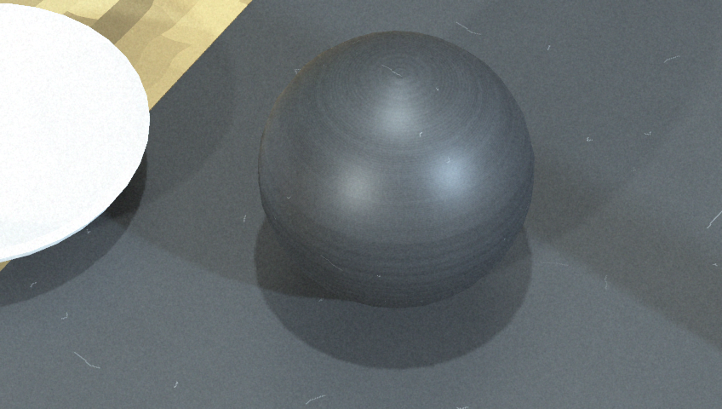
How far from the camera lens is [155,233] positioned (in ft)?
1.80

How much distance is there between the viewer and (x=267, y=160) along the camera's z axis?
50.6 cm

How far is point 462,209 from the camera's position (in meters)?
0.49

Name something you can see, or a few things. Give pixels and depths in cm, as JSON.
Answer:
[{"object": "ball", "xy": [396, 169], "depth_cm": 48.7}]

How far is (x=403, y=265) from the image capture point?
0.49 m

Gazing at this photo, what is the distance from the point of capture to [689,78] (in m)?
0.59

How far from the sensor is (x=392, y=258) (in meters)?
0.49

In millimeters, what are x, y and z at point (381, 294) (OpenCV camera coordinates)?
(5, 21, 505)

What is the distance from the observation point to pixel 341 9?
603 mm

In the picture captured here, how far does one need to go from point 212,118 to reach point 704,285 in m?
0.14

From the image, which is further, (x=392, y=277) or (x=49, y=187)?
(x=49, y=187)

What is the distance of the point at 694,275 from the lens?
0.54 metres

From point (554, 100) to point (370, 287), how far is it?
0.10 metres

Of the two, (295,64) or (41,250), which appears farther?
(295,64)

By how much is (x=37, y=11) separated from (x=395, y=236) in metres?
0.14

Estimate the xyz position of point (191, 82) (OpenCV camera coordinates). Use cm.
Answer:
(-4.6, -3.3, 58.4)

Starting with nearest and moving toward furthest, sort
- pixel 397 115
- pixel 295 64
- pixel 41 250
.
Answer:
1. pixel 397 115
2. pixel 41 250
3. pixel 295 64

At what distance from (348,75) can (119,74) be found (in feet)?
0.29
